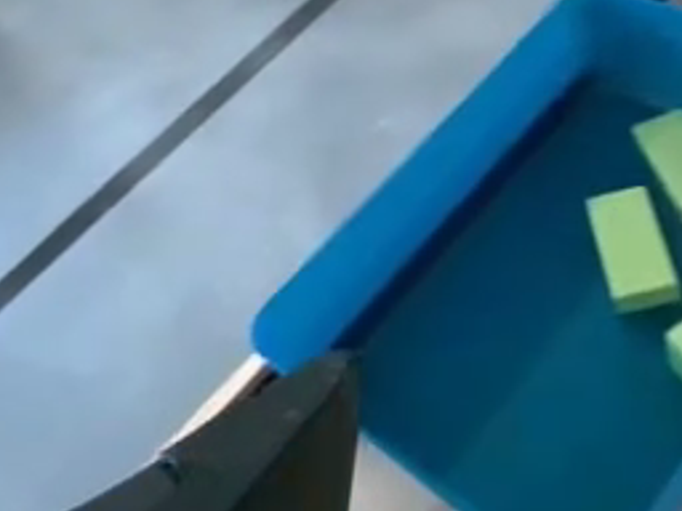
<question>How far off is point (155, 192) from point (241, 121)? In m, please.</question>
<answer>Measured point to point, point (241, 121) and point (155, 192) are 0.248 m apart.</answer>
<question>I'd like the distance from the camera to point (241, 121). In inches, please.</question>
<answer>Point (241, 121) lies at roughly 79.7 in from the camera.</answer>
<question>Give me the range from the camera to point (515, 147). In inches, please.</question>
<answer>From where the picture was taken, point (515, 147) is about 18.0 in away.</answer>
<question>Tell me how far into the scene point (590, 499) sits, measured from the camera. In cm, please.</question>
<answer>From where the picture was taken, point (590, 499) is about 34.9 cm away.</answer>
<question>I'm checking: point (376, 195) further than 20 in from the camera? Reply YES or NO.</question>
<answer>NO</answer>
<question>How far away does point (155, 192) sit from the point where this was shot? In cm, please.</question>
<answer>Seen from the camera, point (155, 192) lies at a depth of 198.2 cm.</answer>
